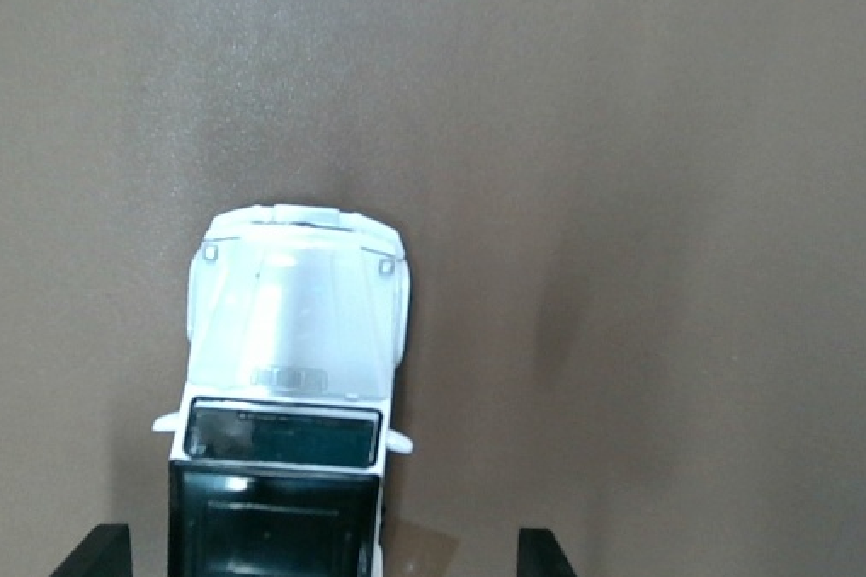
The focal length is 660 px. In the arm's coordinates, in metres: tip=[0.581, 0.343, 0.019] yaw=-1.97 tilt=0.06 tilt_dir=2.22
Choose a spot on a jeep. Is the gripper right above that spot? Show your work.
Jeep: pixel (293, 354)
Going straight down, the gripper lands at: (329, 545)
Gap right in the picture ≈ -0.005 m
Gap up in the picture ≈ 0.051 m
Picture right, in the arm's axes = (cos(yaw), sin(yaw)) = (cos(-1.97), sin(-1.97)) = (-0.389, -0.921)
Picture up, in the arm's axes = (-sin(yaw), cos(yaw)) = (0.921, -0.389)
Move = gap right × picture right + gap up × picture up = -0.005 × (-0.389, -0.921) + 0.051 × (0.921, -0.389) = (0.049, -0.015) m
Target = tip + move = (0.581, 0.343) + (0.049, -0.015) = (0.630, 0.328) m
Length of the move = √(0.049² + (-0.015)²) = 0.051 m
Lined up (within 0.02 m)? 0.051 ≥ 0.02, so no
